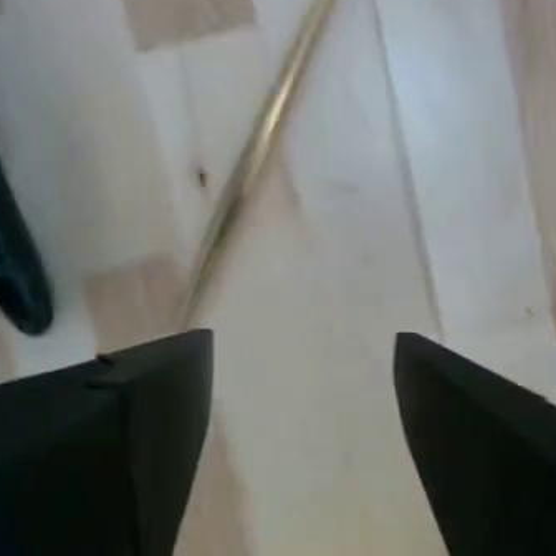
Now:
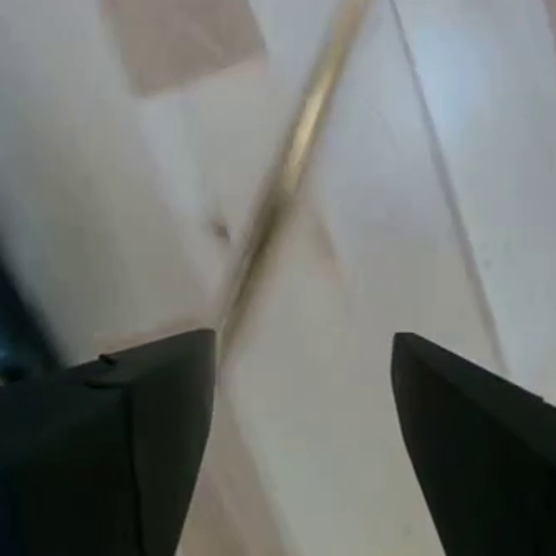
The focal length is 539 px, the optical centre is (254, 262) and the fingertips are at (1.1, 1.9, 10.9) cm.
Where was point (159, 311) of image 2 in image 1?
[141, 246]
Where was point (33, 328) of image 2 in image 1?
[24, 244]
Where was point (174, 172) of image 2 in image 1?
[164, 122]
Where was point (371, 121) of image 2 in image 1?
[343, 96]
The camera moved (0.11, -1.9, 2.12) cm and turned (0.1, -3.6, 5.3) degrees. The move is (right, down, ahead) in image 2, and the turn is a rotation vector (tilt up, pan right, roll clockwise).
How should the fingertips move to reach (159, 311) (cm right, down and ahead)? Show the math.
Same point in image 1: (141, 246)
Lens distortion: small
Without the rotation = (141, 246) rotated by (-0.1, 3.6, -5.3) degrees = (175, 256)
Disparity in y = 256 - 311 = -55 px
Pixels from centre = 256 - 262 = -6 px
Depth = (focal length * move down - pixels from centre * move ahead) / disparity = (539 * (-1.9) - (-6) * 2.12) / (-55) = (-1024.1 - (-12.72)) / (-55) = -1011.38 / (-55) = 18.4 cm
Right of the camera = (x - centre x) * depth / focal length = (159 - 254) * 18.4 / 539 = -3.2 cm
Down from the camera = (y - centre y) * depth / focal length = (311 - 262) * 18.4 / 539 = 1.7 cm
From the fingertips = (right, down, depth) - fingertips = (-3.2, 1.7, 18.4) - (1.1, 1.9, 10.9) = (-4.3, -0.2, 7.5) cm
Would closing now pinch that exact spot? no
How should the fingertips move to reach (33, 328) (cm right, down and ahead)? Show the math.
Same point in image 1: (24, 244)
Lens distortion: small
Without the rotation = (24, 244) rotated by (-0.1, 3.6, -5.3) degrees = (62, 265)
Disparity in y = 265 - 328 = -63 px
Pixels from centre = 265 - 262 = 3 px
Depth = (focal length * move down - pixels from centre * move ahead) / disparity = (539 * (-1.9) - 3 * 2.12) / (-63) = (-1024.1 - 6.36) / (-63) = -1030.46 / (-63) = 16.4 cm
Right of the camera = (x - centre x) * depth / focal length = (33 - 254) * 16.4 / 539 = -6.7 cm
Down from the camera = (y - centre y) * depth / focal length = (328 - 262) * 16.4 / 539 = 2.0 cm
From the fingertips = (right, down, depth) - fingertips = (-6.7, 2.0, 16.4) - (1.1, 1.9, 10.9) = (-7.8, 0.1, 5.5) cm
Would closing now pinch that exact spot? no
